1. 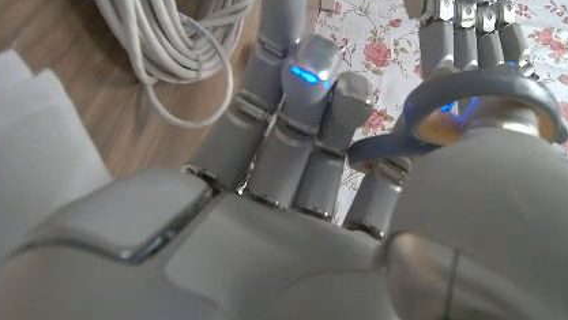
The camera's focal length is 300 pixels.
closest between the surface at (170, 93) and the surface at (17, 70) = surface at (17, 70)
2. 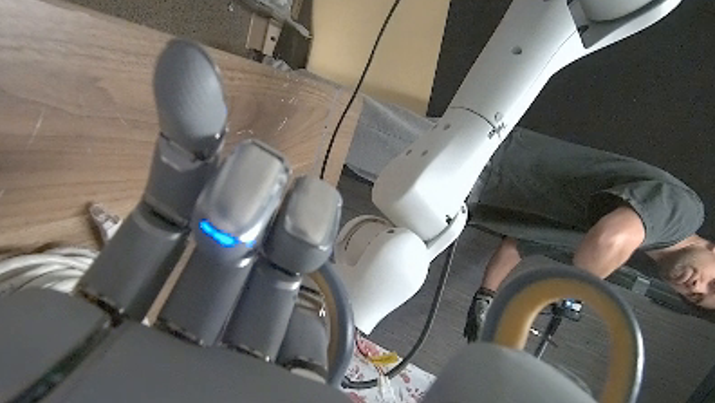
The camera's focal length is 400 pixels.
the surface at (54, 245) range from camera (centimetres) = 20.9
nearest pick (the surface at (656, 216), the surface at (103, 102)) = surface at (103, 102)
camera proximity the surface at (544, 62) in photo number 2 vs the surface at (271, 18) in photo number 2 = surface at (544, 62) in photo number 2
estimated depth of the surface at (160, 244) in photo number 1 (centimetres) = 6.8
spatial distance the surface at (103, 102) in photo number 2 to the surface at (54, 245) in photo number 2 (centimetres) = 8.4
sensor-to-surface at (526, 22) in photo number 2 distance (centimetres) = 45.1
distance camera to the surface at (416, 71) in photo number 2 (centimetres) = 189.6
